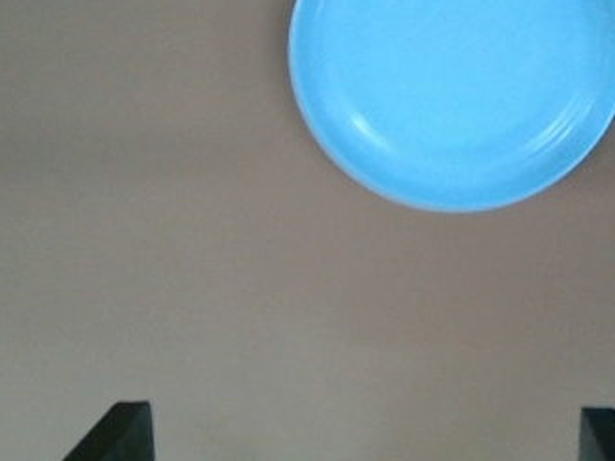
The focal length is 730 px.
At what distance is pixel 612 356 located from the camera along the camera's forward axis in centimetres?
51.9

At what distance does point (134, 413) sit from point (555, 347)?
42.9 cm

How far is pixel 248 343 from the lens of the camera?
56.3 centimetres

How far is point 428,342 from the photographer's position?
537 mm

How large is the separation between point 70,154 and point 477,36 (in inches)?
10.94

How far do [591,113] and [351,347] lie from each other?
0.248 m

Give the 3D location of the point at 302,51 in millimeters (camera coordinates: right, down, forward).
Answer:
(-3, -106, 425)

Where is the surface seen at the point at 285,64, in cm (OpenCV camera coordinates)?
(-1.3, -10.3, 44.8)

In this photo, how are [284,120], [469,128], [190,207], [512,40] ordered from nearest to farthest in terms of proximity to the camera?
[512,40], [469,128], [284,120], [190,207]

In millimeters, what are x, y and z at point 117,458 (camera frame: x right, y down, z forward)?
(-34, 41, 144)

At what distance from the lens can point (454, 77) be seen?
0.425m

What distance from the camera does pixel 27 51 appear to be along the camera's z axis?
1.548 feet

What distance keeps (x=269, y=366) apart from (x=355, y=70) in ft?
0.815

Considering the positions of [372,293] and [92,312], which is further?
[92,312]

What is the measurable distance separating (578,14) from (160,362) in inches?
15.60

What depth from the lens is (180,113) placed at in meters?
0.476

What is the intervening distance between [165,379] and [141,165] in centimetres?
18.2

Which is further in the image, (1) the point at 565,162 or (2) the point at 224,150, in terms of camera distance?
(2) the point at 224,150

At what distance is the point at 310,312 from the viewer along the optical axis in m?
0.539

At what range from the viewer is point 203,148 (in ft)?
1.595

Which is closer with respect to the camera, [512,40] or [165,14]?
[512,40]

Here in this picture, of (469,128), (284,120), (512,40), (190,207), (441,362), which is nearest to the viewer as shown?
(512,40)

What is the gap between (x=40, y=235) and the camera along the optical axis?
54.2 centimetres
